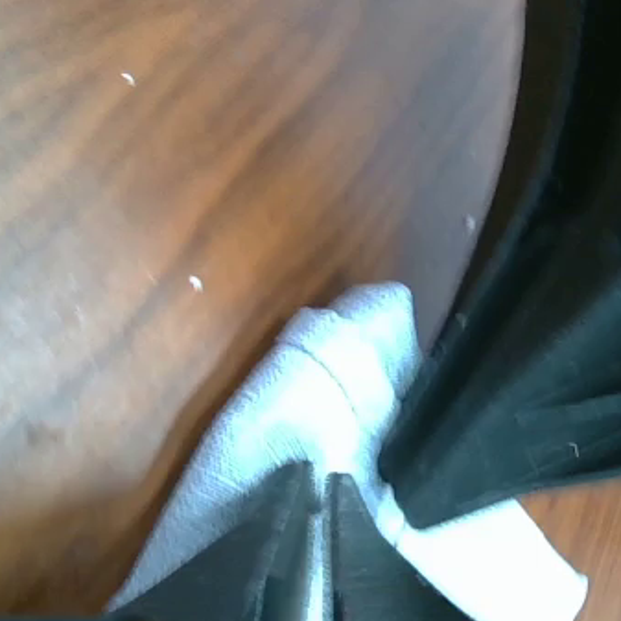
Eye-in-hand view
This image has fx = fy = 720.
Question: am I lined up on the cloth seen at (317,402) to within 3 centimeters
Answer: Yes

